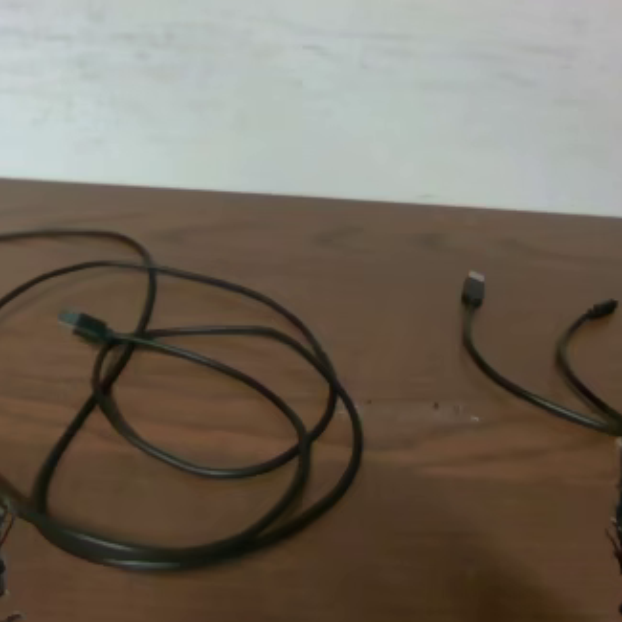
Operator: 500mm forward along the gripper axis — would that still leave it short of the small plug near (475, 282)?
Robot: No
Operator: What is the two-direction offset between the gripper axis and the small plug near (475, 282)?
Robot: Right 134mm; down 121mm
